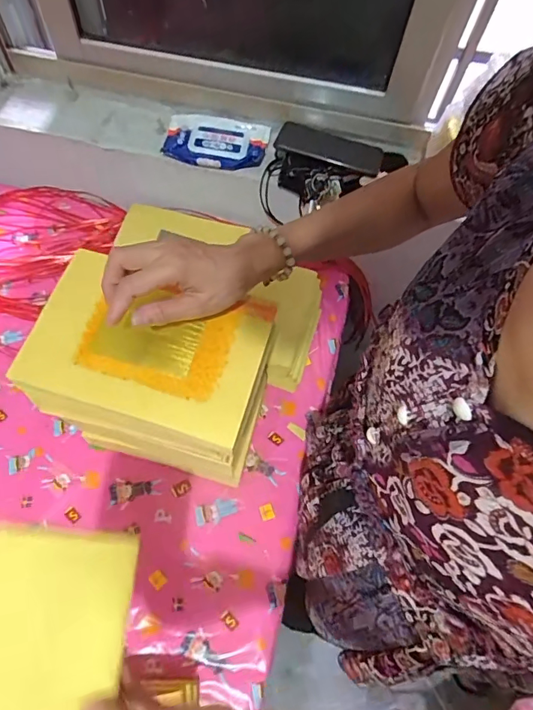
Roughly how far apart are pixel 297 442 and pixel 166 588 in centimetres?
27.3

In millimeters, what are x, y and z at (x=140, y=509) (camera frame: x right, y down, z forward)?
(-181, 220, 627)

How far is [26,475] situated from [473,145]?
669mm

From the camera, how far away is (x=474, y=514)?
0.24m

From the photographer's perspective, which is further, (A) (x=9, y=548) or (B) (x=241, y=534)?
(B) (x=241, y=534)

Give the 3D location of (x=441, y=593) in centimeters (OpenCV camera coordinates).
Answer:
(11.6, 15.9, 31.0)

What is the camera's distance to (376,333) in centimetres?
39.2

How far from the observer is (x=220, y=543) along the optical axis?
0.62 metres

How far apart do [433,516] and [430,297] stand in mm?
129

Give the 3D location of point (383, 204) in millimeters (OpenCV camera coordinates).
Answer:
(113, -148, 455)

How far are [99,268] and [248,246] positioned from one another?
181 millimetres

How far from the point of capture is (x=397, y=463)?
300 millimetres

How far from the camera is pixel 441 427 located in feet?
0.87

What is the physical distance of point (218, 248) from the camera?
407mm

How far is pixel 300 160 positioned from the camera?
27.16 inches

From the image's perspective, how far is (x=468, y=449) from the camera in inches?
9.56

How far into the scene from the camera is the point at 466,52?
719 millimetres

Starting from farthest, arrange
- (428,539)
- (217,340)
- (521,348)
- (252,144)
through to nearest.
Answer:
(252,144)
(217,340)
(428,539)
(521,348)

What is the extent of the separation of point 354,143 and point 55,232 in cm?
55.6

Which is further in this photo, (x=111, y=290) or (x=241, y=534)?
(x=241, y=534)

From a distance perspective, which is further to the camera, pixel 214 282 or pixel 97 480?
pixel 97 480

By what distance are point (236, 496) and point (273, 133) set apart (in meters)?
0.58

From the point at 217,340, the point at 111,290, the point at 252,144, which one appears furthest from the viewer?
the point at 252,144
